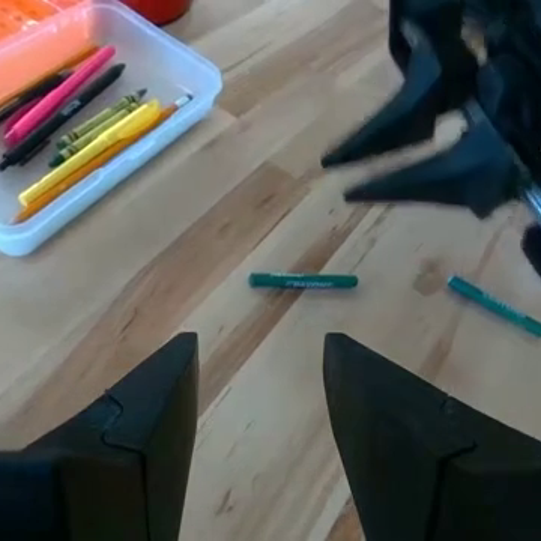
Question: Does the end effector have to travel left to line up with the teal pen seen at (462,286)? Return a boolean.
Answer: false

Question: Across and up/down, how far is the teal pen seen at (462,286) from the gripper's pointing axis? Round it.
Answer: Go 6in right and 3in down.

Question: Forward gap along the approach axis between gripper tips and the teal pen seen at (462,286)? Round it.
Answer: About 9in, forward only.

